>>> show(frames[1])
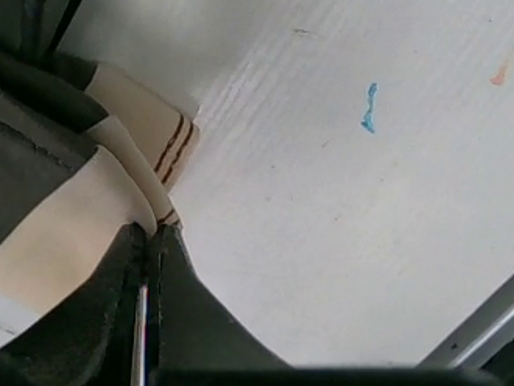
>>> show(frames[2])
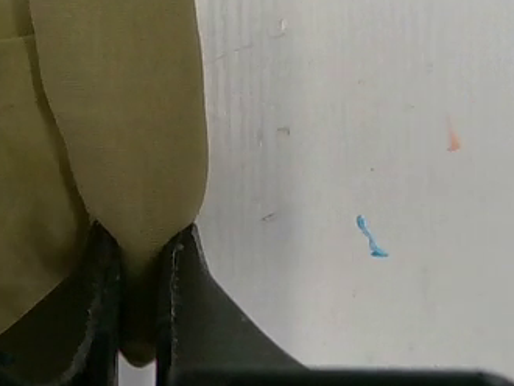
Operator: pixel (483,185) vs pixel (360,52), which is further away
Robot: pixel (483,185)
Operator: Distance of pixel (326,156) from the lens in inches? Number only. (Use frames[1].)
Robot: 7.5
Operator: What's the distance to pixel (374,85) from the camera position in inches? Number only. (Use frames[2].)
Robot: 6.5
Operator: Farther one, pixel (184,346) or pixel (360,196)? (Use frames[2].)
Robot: pixel (360,196)
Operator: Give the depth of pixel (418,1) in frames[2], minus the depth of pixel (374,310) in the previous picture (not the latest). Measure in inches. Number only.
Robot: -2.9
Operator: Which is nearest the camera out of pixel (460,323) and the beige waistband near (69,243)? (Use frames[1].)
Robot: beige waistband near (69,243)
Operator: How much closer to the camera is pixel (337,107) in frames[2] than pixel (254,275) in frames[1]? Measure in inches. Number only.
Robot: 2.3
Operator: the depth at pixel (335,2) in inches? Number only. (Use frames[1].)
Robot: 6.4
